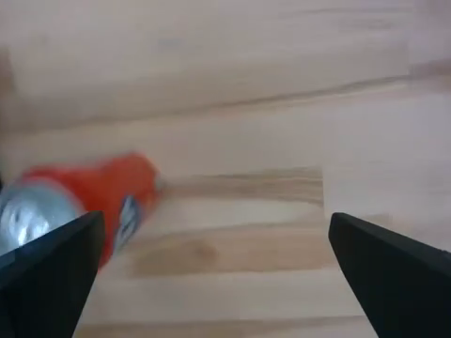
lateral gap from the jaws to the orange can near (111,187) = Left by 2.1 inches.
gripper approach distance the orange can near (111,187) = 2.4 inches.
